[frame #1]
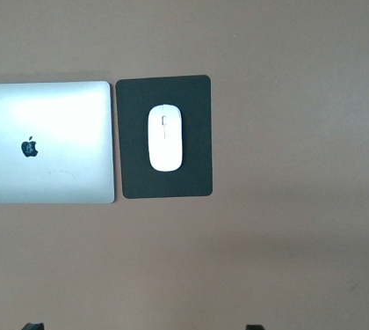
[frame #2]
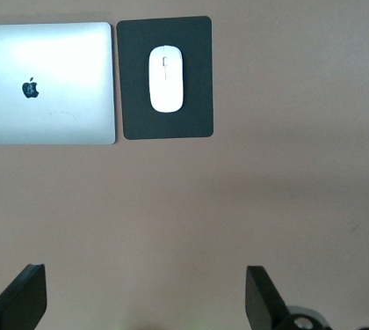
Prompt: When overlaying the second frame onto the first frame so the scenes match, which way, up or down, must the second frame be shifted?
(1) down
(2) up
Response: (1)

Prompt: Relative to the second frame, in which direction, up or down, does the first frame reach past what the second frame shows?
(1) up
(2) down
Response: (1)

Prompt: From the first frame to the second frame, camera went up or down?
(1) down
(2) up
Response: (1)

